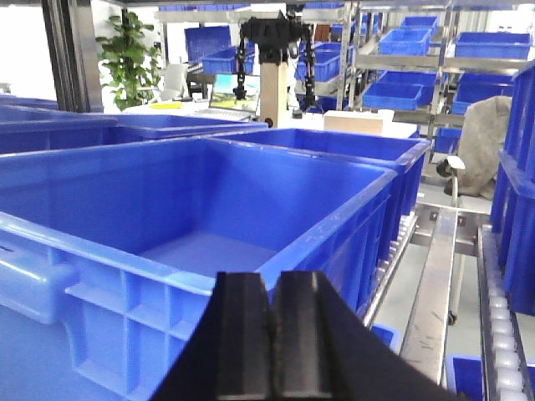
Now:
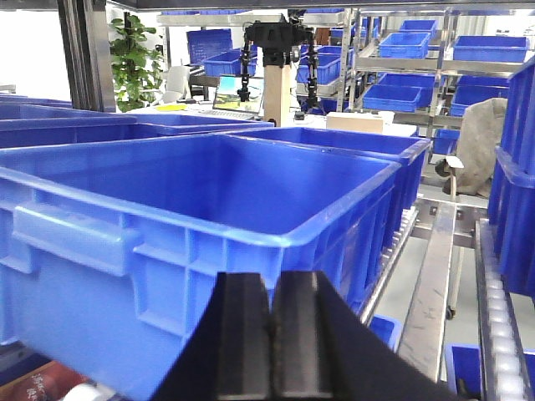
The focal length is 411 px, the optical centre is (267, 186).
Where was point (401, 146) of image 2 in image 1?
[400, 149]
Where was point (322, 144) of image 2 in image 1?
[315, 147]
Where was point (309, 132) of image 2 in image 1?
[304, 134]
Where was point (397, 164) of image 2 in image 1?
[393, 173]
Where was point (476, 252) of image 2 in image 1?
[478, 262]
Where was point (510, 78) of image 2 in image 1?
[515, 76]
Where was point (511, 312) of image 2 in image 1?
[516, 334]
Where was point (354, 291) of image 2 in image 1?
hidden
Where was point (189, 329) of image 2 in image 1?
[140, 383]
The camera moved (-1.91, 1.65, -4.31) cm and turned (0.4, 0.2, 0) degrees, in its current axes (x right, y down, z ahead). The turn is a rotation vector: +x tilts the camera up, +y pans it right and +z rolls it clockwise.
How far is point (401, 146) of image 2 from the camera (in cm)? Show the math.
Match in image 1: (400, 149)
Lens distortion: small
Without the rotation = (400, 149) rotated by (-0.4, -0.2, 0) degrees = (398, 152)
Parallax in y = 152 - 146 = 6 px, too small to triangulate
Depth: about 88.1 cm
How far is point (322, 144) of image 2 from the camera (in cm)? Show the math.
Match in image 1: (315, 147)
Lens distortion: small
Without the rotation = (315, 147) rotated by (-0.4, -0.2, 0) degrees = (314, 150)
Parallax in x = 314 - 322 = -8 px, too small to triangulate
Depth: about 97.8 cm
